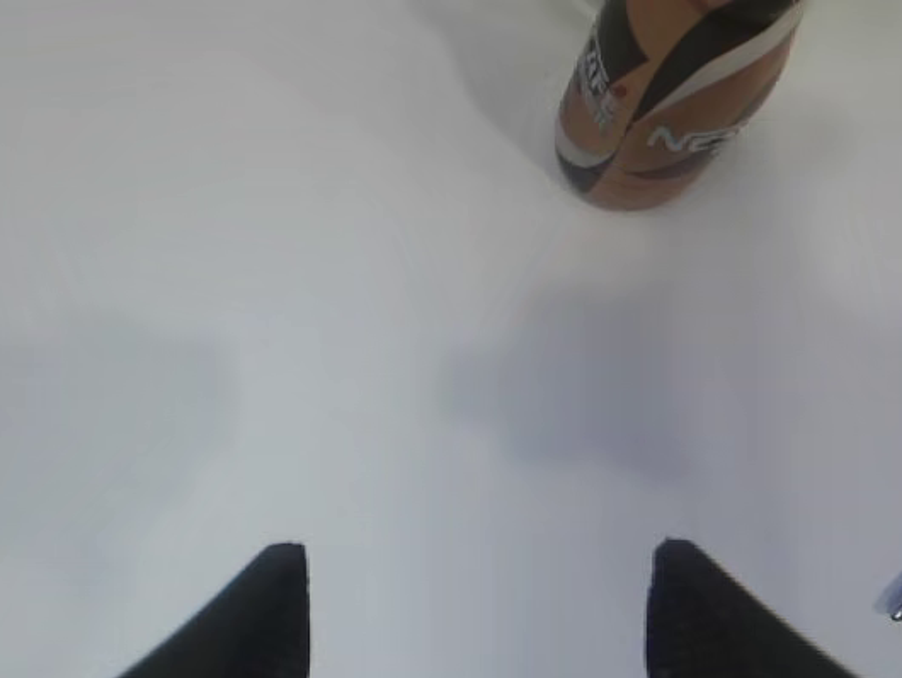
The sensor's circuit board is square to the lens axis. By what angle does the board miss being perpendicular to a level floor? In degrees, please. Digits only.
75
